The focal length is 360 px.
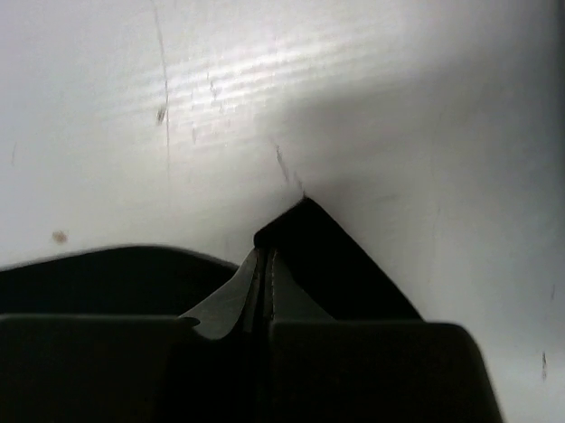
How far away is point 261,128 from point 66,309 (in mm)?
125

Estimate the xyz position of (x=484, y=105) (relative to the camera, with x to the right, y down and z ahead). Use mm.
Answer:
(75, -40, 131)

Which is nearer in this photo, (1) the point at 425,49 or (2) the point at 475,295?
(1) the point at 425,49

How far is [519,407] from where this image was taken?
6.50 inches

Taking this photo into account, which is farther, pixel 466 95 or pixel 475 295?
pixel 475 295

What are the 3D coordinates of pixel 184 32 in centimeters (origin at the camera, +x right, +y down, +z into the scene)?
(-3.6, -6.6, 13.0)

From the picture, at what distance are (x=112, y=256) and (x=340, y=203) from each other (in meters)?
0.103

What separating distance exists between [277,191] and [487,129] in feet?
0.275

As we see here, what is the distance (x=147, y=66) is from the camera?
134mm

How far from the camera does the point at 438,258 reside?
0.148 meters

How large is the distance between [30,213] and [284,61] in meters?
0.126

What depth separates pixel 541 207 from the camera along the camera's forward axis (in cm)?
14.0

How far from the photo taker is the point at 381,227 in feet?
0.478

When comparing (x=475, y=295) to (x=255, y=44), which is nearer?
(x=255, y=44)

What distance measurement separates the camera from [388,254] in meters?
0.149

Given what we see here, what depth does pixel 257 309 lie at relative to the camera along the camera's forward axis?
0.086 meters

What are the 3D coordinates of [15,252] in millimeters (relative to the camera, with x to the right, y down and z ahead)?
(-121, 19, 158)

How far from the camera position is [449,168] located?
138 mm

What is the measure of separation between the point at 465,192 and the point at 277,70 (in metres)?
0.088

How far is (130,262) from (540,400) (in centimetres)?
20.1

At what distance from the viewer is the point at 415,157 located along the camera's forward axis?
13.8 cm
